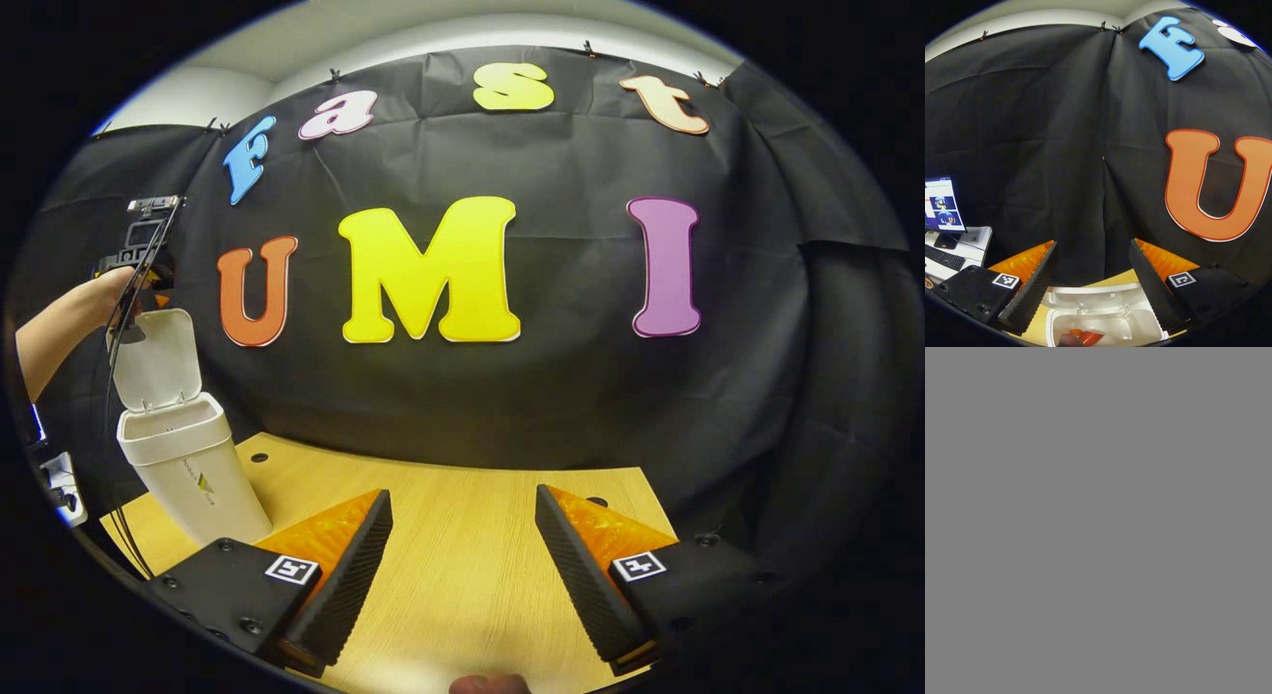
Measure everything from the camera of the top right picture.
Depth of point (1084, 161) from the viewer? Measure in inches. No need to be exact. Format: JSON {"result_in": 24}
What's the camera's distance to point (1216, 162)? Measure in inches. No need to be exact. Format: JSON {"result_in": 11}
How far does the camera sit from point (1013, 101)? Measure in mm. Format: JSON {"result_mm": 494}
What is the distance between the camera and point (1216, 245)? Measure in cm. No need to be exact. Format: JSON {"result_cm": 25}
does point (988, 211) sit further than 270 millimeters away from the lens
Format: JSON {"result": true}
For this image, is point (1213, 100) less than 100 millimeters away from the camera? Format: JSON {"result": false}
